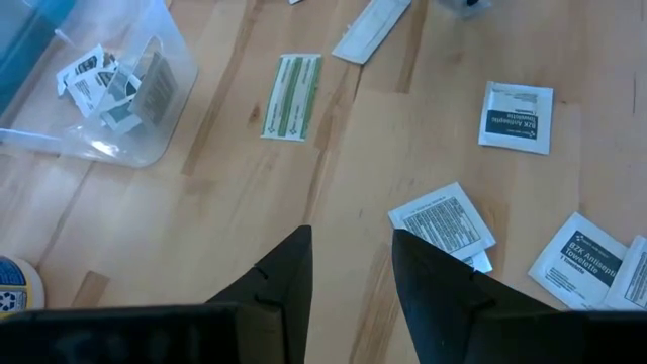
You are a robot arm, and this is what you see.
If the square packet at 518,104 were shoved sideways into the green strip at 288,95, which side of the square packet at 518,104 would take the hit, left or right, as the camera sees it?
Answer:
left
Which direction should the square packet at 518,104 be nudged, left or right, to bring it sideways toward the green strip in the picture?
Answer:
left
